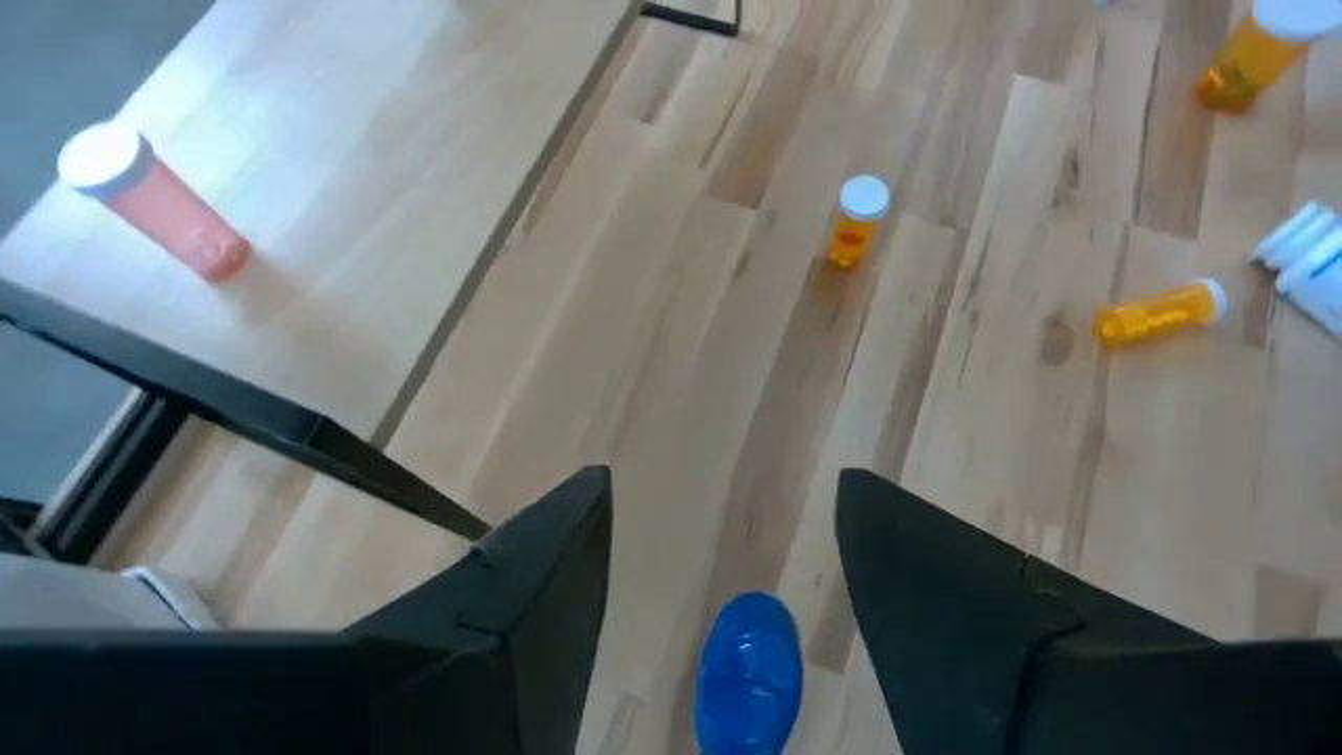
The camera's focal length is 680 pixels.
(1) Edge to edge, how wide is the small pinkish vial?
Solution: Approx. 2 centimetres
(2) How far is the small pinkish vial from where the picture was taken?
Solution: Approx. 22 centimetres
